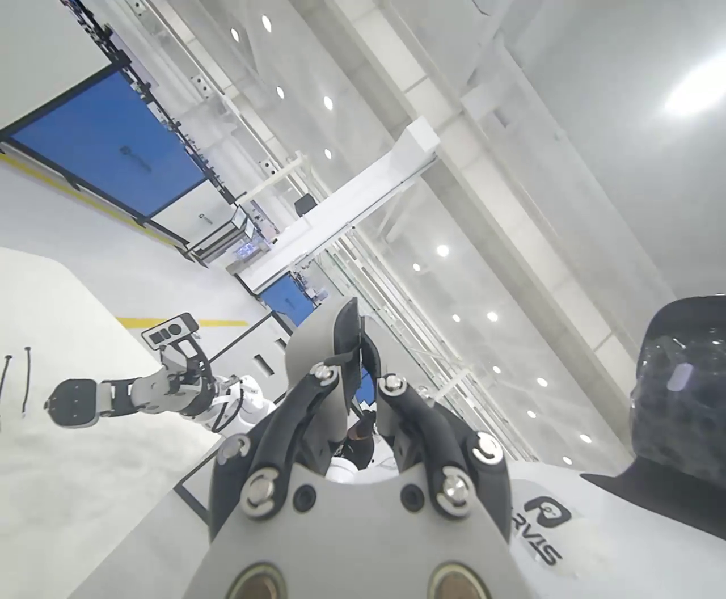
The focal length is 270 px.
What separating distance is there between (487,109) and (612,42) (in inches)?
38.72

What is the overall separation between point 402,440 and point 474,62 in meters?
3.04

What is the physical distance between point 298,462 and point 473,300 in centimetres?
421.9

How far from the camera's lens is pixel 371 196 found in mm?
3236

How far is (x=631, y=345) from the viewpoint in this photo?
246.0 centimetres

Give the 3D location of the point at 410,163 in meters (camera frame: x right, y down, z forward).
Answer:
(0.562, -1.646, 2.747)

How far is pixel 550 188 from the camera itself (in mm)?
2200

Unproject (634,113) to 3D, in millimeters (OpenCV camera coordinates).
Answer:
(1662, -1229, 1452)

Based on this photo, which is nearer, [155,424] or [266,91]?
[155,424]

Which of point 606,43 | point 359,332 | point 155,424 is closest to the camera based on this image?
point 359,332

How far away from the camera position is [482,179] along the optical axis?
2.50 m

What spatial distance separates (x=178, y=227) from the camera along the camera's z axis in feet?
10.76

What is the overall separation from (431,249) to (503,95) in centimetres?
201.2

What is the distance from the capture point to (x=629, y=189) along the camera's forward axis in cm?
172.9

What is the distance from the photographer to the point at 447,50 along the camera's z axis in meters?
2.17

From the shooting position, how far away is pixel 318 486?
6.3 cm

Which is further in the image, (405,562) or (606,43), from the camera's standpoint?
(606,43)

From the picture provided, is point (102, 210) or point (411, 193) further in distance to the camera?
point (411, 193)

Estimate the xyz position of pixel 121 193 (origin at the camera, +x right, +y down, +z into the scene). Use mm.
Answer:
(-2205, -1158, 2352)

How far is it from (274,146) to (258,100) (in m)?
0.73

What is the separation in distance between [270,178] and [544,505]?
4973 millimetres

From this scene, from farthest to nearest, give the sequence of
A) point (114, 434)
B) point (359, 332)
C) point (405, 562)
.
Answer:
point (114, 434)
point (359, 332)
point (405, 562)

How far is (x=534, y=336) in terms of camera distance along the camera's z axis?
3414 millimetres
